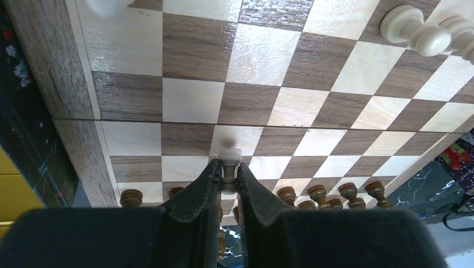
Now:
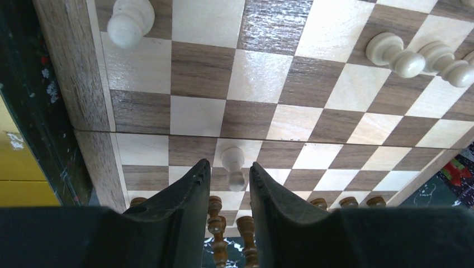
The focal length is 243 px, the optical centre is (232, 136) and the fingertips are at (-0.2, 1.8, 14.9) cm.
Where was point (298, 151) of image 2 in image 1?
[300, 137]
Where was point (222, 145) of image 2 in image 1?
[219, 132]
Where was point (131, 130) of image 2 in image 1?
[119, 118]
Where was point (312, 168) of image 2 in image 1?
[313, 155]
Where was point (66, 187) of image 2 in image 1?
[46, 183]
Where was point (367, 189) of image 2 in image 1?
[367, 175]
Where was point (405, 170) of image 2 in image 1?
[406, 154]
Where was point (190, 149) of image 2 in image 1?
[185, 137]
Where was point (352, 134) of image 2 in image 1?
[357, 119]
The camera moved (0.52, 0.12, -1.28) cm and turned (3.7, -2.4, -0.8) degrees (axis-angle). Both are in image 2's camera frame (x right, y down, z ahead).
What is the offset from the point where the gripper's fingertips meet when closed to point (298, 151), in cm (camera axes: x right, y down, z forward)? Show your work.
In image 1: (300, 137)
Lens distortion: small
Corrected for the turn = (300, 137) rotated by (-3.7, 2.4, 0.8) degrees = (311, 154)
Shift in x = 311 - 298 = 13 px
Pixels from centre = 311 - 232 = 79 px
Depth = (focal length * move right - pixels from centre * move ahead) / shift = (243 * 0.52 - 79 * (-1.28)) / 13 = (126.36 - (-101.12)) / 13 = 227.48 / 13 = 17.5 cm
Right of the camera = (x - centre x) * depth / focal length = (298 - 232) * 17.5 / 243 = 4.8 cm
Down from the camera = (y - centre y) * depth / focal length = (151 - 136) * 17.5 / 243 = 1.1 cm
Offset = (right, down, depth) - fingertips = (4.8, 1.1, 17.5) - (-0.2, 1.8, 14.9) = (5.0, -0.7, 2.6) cm
Is that point where the fingertips would close? no
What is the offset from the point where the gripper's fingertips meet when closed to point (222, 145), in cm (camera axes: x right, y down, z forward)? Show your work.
In image 1: (219, 132)
Lens distortion: small
Corrected for the turn = (219, 132) rotated by (-3.7, 2.4, 0.8) degrees = (229, 148)
Shift in x = 229 - 222 = 7 px, too small to triangulate
Estimated depth: about 16.0 cm
Right of the camera = (x - centre x) * depth / focal length = (222 - 232) * 16.0 / 243 = -0.7 cm
Down from the camera = (y - centre y) * depth / focal length = (145 - 136) * 16.0 / 243 = 0.6 cm
Offset = (right, down, depth) - fingertips = (-0.7, 0.6, 16.0) - (-0.2, 1.8, 14.9) = (-0.5, -1.2, 1.1) cm
Is that point where the fingertips would close? no
